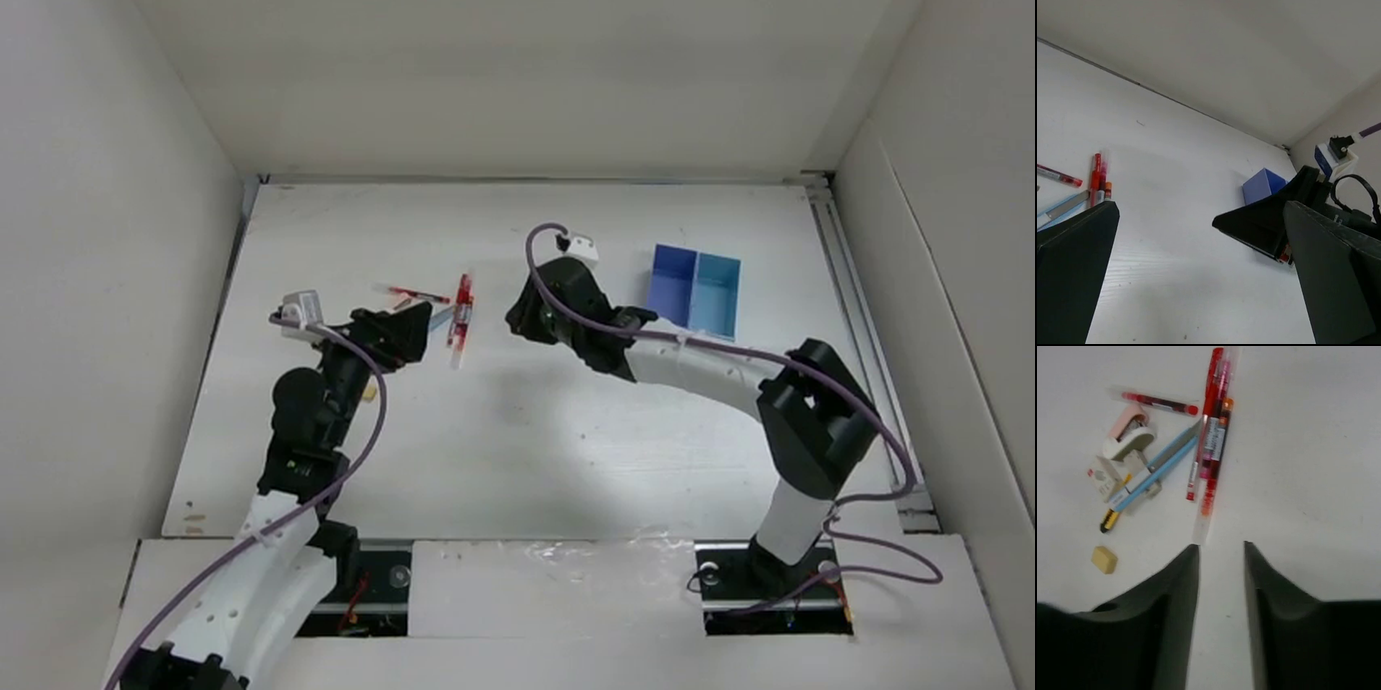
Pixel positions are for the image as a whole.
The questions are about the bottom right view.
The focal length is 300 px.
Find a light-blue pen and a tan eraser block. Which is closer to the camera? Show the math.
Light-blue pen: at (1159, 467), depth ≈ 30.9 cm
Tan eraser block: at (1104, 559), depth ≈ 36.3 cm
Comparison: 30.9 < 36.3
Closer: light-blue pen
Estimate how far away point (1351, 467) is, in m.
0.23
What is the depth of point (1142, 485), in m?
0.31
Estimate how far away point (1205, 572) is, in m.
0.30
